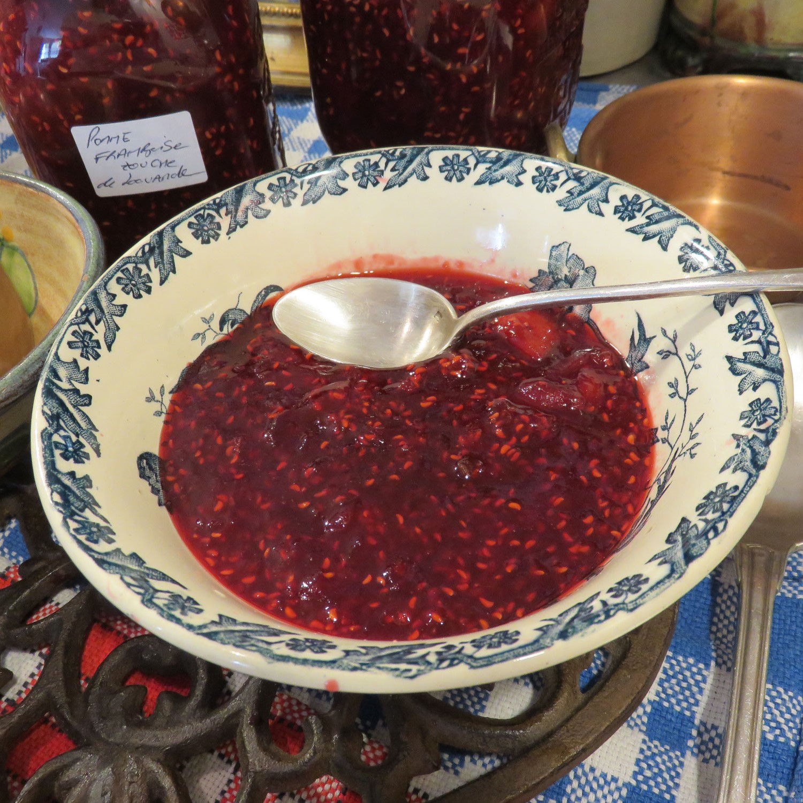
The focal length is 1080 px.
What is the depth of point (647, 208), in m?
0.376
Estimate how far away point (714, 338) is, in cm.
34.5
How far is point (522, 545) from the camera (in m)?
0.323
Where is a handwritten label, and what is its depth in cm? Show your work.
Location: (141, 155)
Opposite edges: (81, 157), (200, 153)
Size in the image = sqrt((200 - 81)^2 + (157 - 153)^2) = 119 px
Real size: about 4.4 cm
Distance from the camera = focal length * real size / size in the image = 1080 * 4.4 / 119 = 39.9 cm
